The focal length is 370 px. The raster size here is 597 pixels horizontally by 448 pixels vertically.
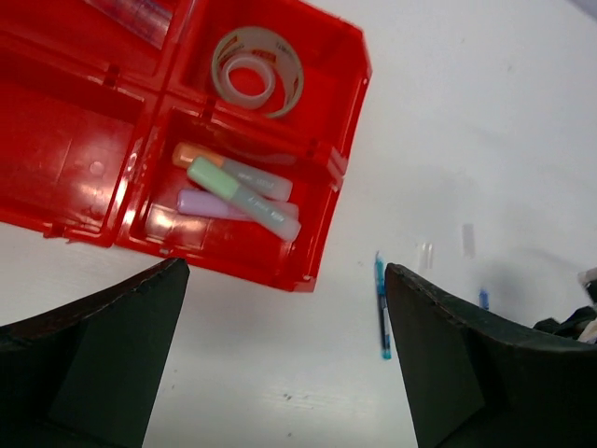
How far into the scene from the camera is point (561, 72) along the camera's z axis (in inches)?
20.49

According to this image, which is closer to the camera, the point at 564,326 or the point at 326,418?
the point at 564,326

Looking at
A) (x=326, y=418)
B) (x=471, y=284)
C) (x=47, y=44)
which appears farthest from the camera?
(x=471, y=284)

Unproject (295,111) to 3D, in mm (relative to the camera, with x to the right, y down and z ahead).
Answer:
(-3, -122, 384)

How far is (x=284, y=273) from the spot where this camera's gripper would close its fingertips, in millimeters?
220

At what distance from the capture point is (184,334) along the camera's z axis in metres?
0.348

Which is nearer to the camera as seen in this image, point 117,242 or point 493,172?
point 117,242

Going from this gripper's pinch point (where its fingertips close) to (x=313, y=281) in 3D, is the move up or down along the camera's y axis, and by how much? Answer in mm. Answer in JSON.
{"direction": "down", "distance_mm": 35}

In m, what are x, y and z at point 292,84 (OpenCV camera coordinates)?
(-0.006, -0.138, 0.354)

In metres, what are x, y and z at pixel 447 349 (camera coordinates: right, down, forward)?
(0.035, 0.029, 0.086)

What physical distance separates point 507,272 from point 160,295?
18.96 inches

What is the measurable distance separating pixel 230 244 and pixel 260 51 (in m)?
0.188

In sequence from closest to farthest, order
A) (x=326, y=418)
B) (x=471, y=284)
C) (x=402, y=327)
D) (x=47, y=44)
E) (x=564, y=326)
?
(x=402, y=327) → (x=47, y=44) → (x=564, y=326) → (x=326, y=418) → (x=471, y=284)

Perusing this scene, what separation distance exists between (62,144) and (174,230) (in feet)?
0.394

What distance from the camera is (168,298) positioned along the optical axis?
0.132 m

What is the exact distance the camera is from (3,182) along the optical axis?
301mm

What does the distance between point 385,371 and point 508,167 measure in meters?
0.311

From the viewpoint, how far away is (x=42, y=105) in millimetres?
310

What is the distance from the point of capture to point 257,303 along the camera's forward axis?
371 millimetres

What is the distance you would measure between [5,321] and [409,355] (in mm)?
338

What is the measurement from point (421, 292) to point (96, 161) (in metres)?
0.316

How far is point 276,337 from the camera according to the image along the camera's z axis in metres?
0.377

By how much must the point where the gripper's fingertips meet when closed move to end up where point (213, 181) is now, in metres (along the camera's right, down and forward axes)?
(-0.069, -0.057, 0.175)

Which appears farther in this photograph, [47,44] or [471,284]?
[471,284]

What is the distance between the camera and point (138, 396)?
0.356 ft

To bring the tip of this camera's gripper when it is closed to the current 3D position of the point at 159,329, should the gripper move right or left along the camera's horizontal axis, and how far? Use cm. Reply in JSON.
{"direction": "left", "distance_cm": 4.1}

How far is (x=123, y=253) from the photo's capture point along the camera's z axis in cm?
33.2
